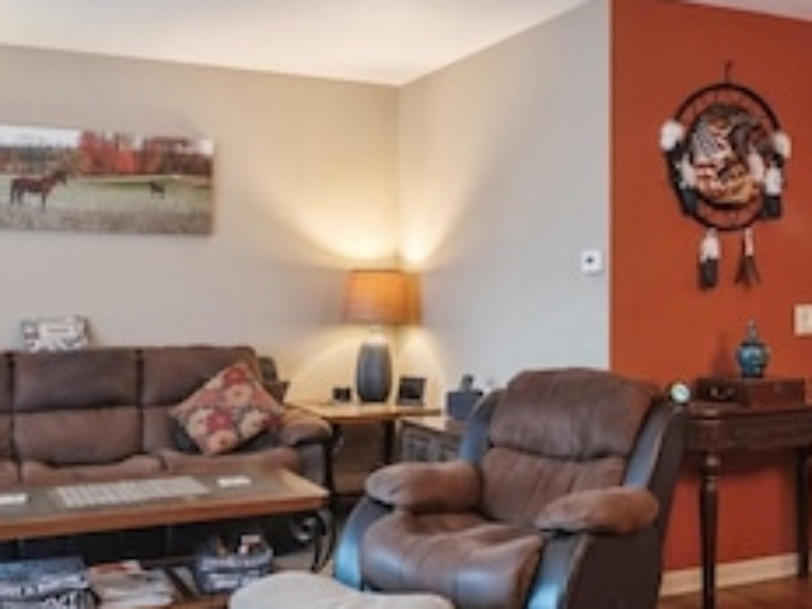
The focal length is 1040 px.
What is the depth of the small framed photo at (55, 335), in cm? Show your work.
Endpoints: (19, 336), (91, 331)
Real size ≈ 36.9 cm
Size in pixels = sqrt((91 - 19)^2 + (336 - 331)^2) = 72 px
Depth = focal length * real size / size in pixels = 1040 * 36.9 / 72 = 533.0 cm
